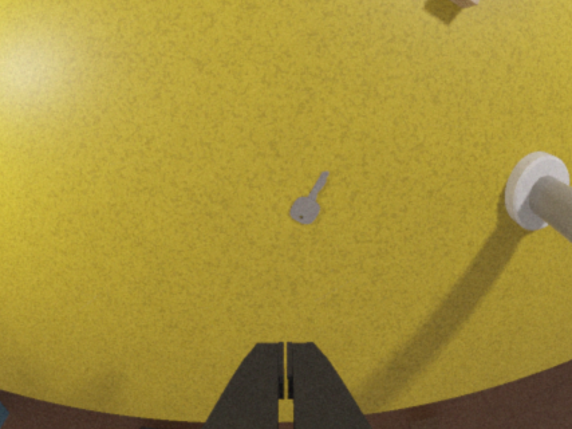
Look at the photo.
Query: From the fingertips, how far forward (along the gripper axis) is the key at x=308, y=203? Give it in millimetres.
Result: The key at x=308, y=203: 219 mm.
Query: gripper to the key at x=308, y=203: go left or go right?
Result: Right, judging by the image.
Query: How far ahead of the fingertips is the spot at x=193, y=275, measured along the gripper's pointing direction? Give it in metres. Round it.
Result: 0.23 m more.
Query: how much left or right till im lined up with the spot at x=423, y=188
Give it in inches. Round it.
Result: Estimate: 6 in right.
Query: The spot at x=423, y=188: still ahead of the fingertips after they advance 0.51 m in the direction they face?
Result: No
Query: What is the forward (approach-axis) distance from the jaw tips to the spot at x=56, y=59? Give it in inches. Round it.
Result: Estimated 9 in.
